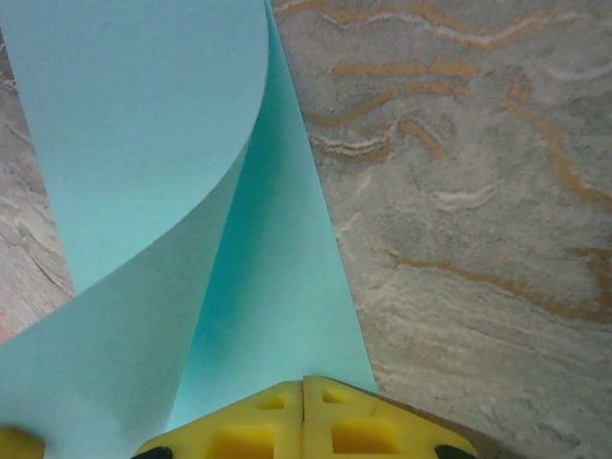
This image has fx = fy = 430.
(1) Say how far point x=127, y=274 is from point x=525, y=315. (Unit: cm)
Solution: 6.4 centimetres
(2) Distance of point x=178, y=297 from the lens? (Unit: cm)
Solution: 8.2 centimetres
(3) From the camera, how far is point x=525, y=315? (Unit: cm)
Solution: 6.2 centimetres
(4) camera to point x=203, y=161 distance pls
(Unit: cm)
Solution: 9.5 centimetres
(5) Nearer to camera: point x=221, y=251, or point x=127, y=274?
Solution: point x=127, y=274
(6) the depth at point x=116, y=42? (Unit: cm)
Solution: 10.4 centimetres
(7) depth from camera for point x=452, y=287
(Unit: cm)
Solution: 6.7 centimetres
